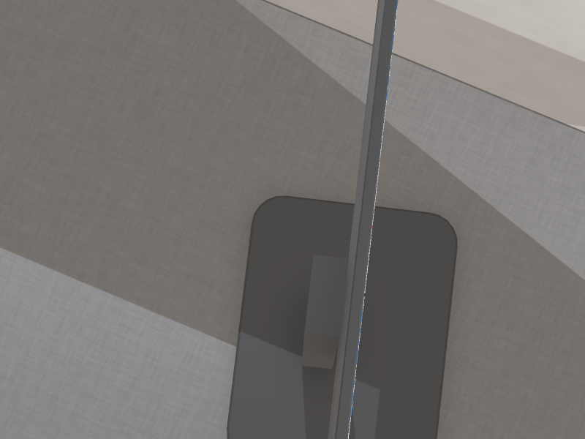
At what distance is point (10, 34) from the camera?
6.344ft

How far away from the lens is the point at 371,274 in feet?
6.22

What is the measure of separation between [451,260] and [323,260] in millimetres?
293

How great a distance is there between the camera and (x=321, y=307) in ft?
5.31

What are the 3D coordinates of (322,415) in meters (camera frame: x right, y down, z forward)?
(0.025, 0.159, 1.877)

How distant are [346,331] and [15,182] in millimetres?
546

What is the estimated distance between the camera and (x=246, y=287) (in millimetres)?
1893

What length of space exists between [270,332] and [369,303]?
0.277 feet

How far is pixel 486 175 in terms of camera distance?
1917 mm

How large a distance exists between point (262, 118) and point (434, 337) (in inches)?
9.10

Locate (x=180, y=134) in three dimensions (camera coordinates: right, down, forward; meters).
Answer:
(-0.093, -0.070, 1.921)

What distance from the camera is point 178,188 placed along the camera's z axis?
191.5 centimetres

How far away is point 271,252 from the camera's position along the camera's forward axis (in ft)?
6.22

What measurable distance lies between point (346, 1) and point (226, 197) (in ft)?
1.75

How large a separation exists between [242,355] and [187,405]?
0.199 ft

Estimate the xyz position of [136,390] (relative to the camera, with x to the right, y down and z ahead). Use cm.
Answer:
(-12.7, 13.9, 189.0)

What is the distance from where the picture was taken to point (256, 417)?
1877 millimetres

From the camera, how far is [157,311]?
190.0 cm
